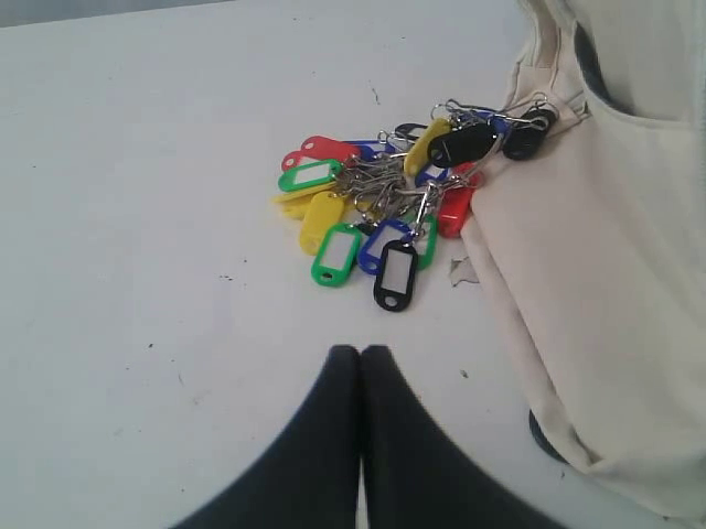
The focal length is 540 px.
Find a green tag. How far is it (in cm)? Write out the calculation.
Pixel: (337, 254)
Edges: (320, 248), (354, 262)
Size in pixels = sqrt((354 - 320)^2 + (262 - 248)^2) = 37 px
Physical size: about 2.3 cm
Distance from the camera = focal length * physical size / size in pixels = 540 * 2.3 / 37 = 33.6 cm
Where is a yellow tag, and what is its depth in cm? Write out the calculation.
Pixel: (417, 157)
Edges: (406, 174), (445, 119)
Size in pixels = sqrt((445 - 406)^2 + (174 - 119)^2) = 67 px
Physical size: about 4.7 cm
Distance from the camera = focal length * physical size / size in pixels = 540 * 4.7 / 67 = 37.9 cm
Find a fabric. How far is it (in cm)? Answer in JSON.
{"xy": [585, 237], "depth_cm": 27.9}
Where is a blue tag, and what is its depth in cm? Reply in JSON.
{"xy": [391, 230], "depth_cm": 33.4}
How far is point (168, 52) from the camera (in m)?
0.560
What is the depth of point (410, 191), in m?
0.352
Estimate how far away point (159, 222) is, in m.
0.363
